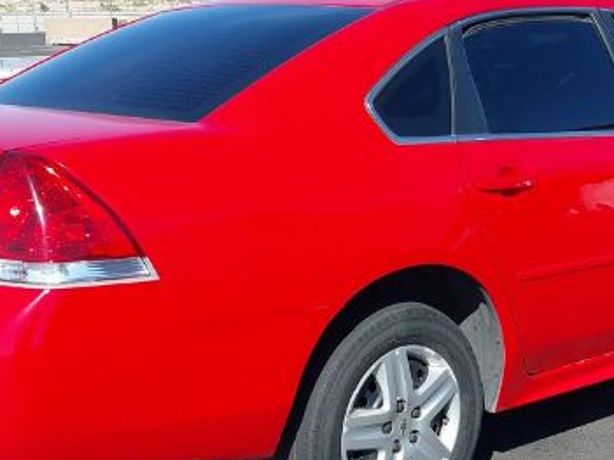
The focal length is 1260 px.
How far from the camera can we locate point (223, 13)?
4525 millimetres

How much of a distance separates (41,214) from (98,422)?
54cm

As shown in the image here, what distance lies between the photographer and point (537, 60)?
431cm

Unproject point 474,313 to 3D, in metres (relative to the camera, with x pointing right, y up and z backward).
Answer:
(0.55, -0.27, -4.07)

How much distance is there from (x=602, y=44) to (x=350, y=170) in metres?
1.46

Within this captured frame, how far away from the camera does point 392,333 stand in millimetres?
3688

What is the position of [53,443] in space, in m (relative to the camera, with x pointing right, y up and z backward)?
(-0.63, -0.53, -3.16)

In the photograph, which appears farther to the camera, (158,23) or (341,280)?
(158,23)

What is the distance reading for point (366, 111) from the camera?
12.2 feet

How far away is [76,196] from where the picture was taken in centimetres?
314

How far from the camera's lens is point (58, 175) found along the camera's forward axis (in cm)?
315

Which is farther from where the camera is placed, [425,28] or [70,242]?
[425,28]

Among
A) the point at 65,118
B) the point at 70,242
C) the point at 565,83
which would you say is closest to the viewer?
the point at 70,242

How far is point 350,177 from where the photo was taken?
3586mm

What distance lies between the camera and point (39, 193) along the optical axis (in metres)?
3.15

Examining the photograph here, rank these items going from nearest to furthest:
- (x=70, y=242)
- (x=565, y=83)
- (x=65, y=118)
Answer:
1. (x=70, y=242)
2. (x=65, y=118)
3. (x=565, y=83)

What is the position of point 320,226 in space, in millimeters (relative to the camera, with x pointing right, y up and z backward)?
(40, 9, -3477)

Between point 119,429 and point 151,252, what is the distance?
0.46 metres

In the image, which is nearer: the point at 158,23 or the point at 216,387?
the point at 216,387

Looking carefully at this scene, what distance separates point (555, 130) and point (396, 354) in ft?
3.34

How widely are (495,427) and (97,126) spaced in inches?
85.2

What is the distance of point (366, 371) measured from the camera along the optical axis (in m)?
3.67

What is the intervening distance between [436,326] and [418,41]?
90cm
